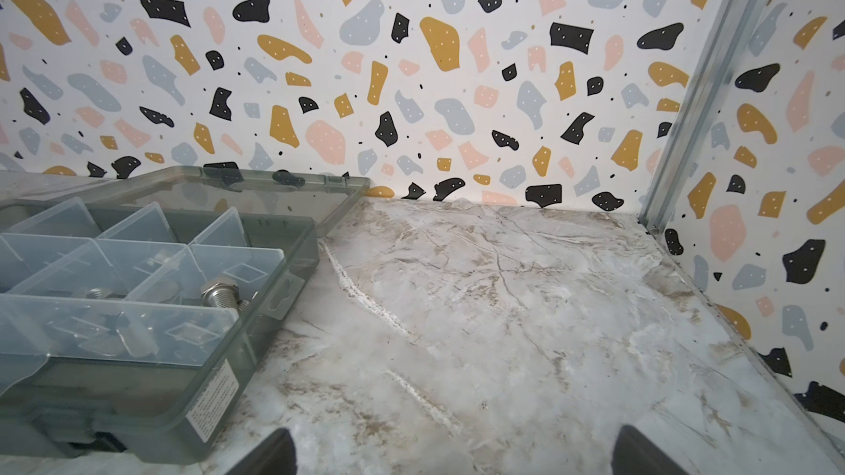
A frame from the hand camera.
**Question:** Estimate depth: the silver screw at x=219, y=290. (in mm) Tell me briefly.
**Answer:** Estimated at 243 mm.

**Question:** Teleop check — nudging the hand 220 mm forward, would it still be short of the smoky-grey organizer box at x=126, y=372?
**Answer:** no

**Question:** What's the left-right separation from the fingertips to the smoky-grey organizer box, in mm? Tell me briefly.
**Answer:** 229 mm to the left.

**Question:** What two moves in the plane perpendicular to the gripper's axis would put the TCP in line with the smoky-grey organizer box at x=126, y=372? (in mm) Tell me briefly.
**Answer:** Go 229 mm to the left and 78 mm down.

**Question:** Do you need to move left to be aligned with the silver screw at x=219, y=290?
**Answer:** yes

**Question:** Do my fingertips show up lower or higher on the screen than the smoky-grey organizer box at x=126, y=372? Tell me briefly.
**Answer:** In the photo, the fingertips appear lower than the smoky-grey organizer box at x=126, y=372.

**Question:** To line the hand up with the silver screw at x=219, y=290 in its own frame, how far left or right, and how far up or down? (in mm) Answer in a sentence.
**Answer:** The gripper should go 178 mm to the left and 40 mm down.

